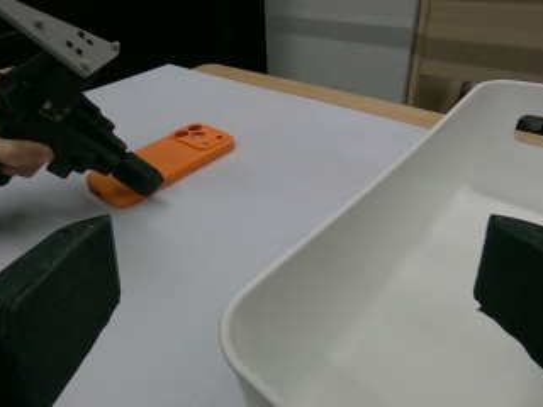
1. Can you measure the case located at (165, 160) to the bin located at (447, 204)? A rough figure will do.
About 26cm apart.
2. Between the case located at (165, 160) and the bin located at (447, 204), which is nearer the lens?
Looks like the bin.
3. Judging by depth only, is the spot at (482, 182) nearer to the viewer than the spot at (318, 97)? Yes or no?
yes
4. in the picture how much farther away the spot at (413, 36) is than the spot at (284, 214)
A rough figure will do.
104cm more distance.
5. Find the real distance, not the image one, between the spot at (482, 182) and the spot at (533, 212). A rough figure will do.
The distance is about 4cm.
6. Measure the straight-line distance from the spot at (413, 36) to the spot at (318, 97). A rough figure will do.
Just about 100cm.
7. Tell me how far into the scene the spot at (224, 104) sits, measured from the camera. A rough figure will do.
About 52cm.
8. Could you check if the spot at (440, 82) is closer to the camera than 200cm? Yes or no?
yes
